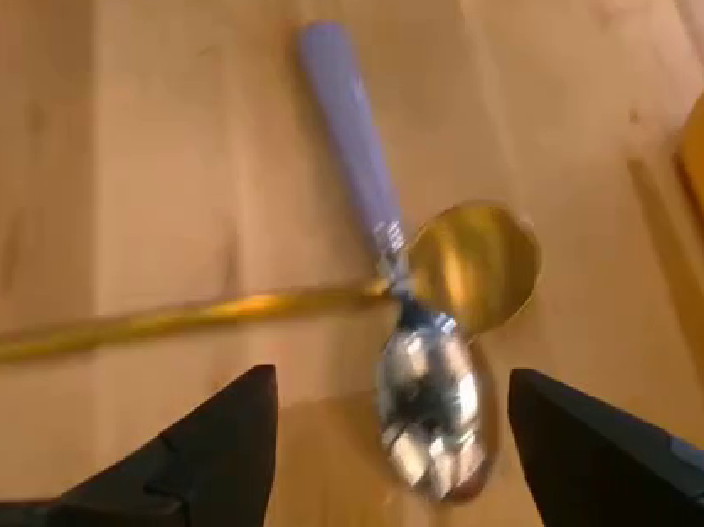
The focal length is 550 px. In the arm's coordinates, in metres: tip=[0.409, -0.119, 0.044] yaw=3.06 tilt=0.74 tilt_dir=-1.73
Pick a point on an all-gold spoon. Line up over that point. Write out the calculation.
All-gold spoon: pixel (229, 312)
Going straight down, the gripper lands at: (383, 420)
Error right in the image ≈ -0.046 m
Error up in the image ≈ 0.031 m
Image right, in the arm's axes = (cos(yaw), sin(yaw)) = (cos(3.06), sin(3.06)) = (-0.997, 0.082)
Image up, in the arm's axes = (-sin(yaw), cos(yaw)) = (-0.082, -0.997)
Move = error right × image right + error up × image up = -0.046 × (-0.997, 0.082) + 0.031 × (-0.082, -0.997) = (0.043, -0.035) m
New position = tip + move = (0.409, -0.119) + (0.043, -0.035) = (0.452, -0.154) m
Length of the move = √(0.043² + (-0.035)²) = 0.055 m
Lined up already (within 0.02 m)? 0.055 ≥ 0.02, so no
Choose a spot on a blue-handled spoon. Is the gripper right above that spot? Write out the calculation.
Blue-handled spoon: pixel (428, 396)
Going straight down, the gripper lands at: (383, 420)
Error right in the image ≈ 0.011 m
Error up in the image ≈ 0.005 m
Image right, in the arm's axes = (cos(yaw), sin(yaw)) = (cos(3.06), sin(3.06)) = (-0.997, 0.082)
Image up, in the arm's axes = (-sin(yaw), cos(yaw)) = (-0.082, -0.997)
Move = error right × image right + error up × image up = 0.011 × (-0.997, 0.082) + 0.005 × (-0.082, -0.997) = (-0.011, -0.004) m
New position = tip + move = (0.409, -0.119) + (-0.011, -0.004) = (0.398, -0.123) m
Length of the move = √((-0.011)² + (-0.004)²) = 0.012 m
Lined up (within 0.02 m)? 0.012 < 0.02, so yes
